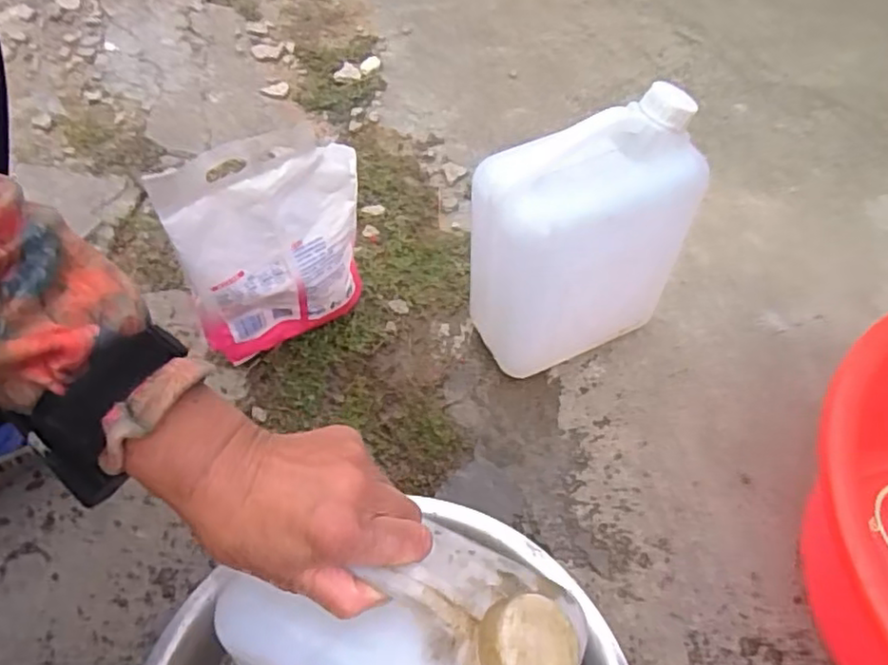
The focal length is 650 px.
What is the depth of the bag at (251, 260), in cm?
61.7
